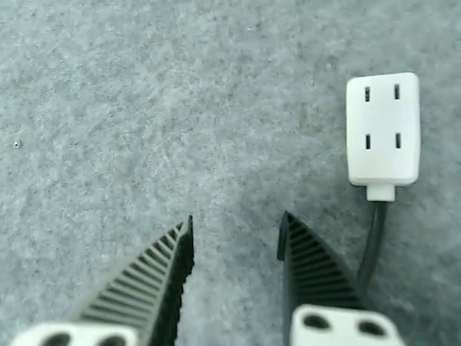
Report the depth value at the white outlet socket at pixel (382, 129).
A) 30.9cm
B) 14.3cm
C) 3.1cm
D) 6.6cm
B
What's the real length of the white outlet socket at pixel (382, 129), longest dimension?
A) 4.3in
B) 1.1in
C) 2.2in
C
